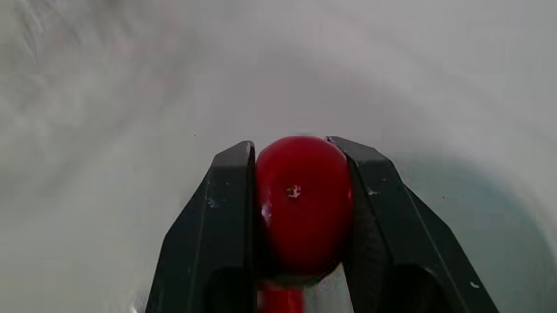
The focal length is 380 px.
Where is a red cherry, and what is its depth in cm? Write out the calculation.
Position in the image: (301, 171)
Edge pixels: (299, 136), (311, 275)
Size in pixels = sqrt((311 - 299)^2 + (275 - 136)^2) = 140 px
Physical size ≈ 2.8 cm
Depth = focal length * physical size / size in pixels = 380 * 2.8 / 140 = 7.6 cm
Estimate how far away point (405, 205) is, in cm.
6.6
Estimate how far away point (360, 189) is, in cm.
7.1
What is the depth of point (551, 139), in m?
0.248
